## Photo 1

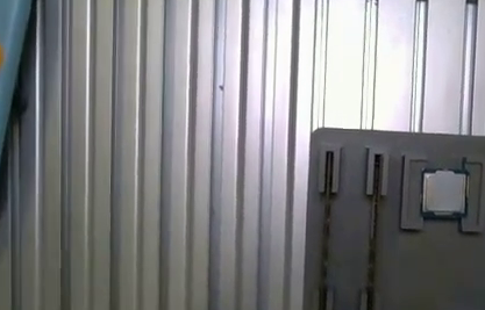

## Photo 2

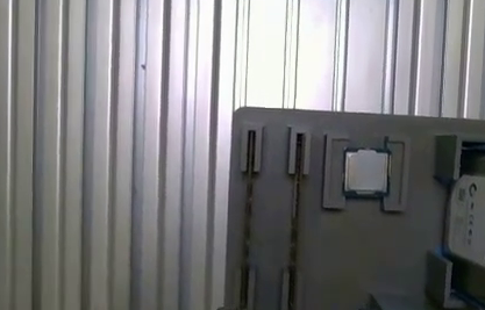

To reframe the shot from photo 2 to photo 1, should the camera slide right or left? Left
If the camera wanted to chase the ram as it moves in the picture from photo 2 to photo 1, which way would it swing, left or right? Right
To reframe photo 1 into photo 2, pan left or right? Right
